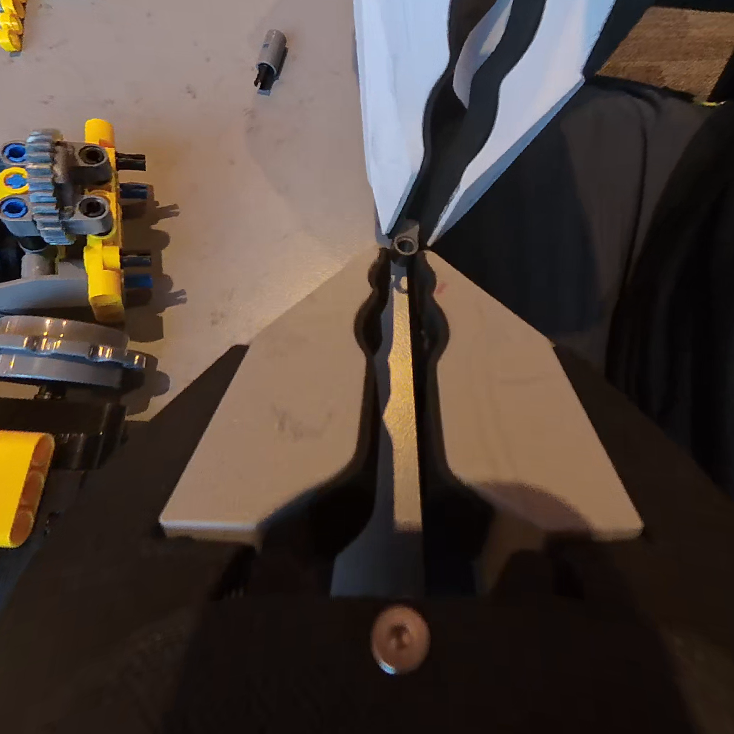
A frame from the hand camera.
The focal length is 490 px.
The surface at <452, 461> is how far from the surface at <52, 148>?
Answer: about 12.1 cm
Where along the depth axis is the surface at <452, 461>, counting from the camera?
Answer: about 7.4 cm
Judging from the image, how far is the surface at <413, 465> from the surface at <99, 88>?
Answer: about 18.0 cm
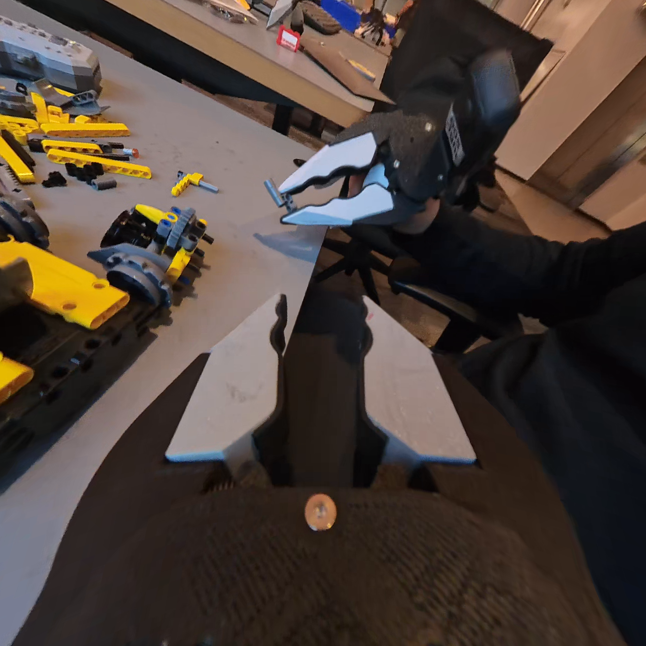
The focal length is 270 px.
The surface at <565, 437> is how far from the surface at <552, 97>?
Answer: about 595.8 cm
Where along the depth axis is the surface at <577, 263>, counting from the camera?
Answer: about 31.3 cm
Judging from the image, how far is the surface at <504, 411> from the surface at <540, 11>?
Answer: about 699.5 cm
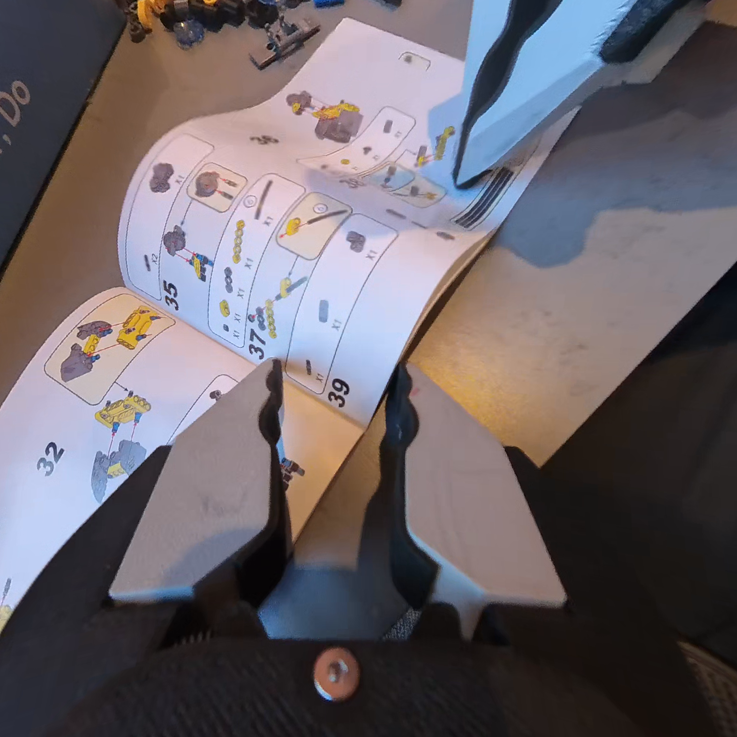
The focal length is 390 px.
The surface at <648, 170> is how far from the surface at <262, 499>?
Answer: about 20.2 cm
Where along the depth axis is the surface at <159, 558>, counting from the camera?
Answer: about 6.3 cm
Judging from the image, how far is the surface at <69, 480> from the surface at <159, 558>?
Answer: about 10.4 cm
